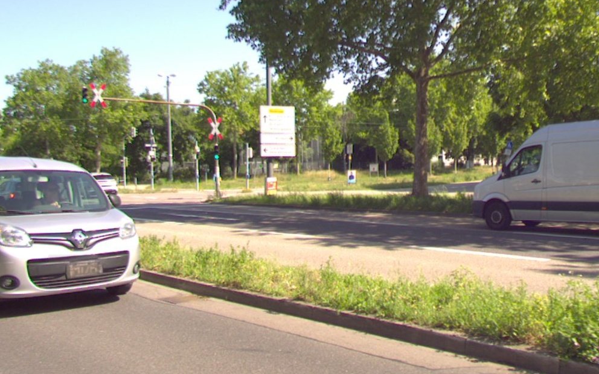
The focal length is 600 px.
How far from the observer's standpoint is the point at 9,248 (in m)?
7.90

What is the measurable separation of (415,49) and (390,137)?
46434 mm

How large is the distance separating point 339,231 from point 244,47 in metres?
10.3

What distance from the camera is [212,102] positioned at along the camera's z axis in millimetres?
68665

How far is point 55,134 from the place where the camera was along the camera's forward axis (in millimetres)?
67644

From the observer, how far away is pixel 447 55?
79.1 feet

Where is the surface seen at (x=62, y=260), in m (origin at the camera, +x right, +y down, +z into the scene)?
(-2.91, 0.88, 8.10)

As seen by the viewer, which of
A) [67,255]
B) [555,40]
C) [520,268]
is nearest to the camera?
[67,255]

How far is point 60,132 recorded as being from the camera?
224 feet

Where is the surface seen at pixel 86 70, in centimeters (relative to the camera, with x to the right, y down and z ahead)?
(-2329, -1275, 7081)

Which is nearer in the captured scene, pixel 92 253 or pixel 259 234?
pixel 92 253

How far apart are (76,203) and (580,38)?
53.5 ft

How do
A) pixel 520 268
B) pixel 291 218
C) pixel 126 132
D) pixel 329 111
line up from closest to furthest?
pixel 520 268
pixel 291 218
pixel 126 132
pixel 329 111

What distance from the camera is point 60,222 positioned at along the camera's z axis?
8643 mm

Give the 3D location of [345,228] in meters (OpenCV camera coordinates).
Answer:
(1.43, 1.21, 18.28)

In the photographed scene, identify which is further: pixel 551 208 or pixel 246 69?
pixel 246 69

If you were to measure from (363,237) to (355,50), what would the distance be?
10.8 m

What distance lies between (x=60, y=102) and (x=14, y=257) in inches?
2594

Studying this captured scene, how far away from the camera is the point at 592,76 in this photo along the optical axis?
1972 centimetres

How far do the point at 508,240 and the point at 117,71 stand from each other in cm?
6350

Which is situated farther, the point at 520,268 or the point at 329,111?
the point at 329,111

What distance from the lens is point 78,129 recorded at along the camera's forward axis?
2918 inches

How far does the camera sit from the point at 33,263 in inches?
311
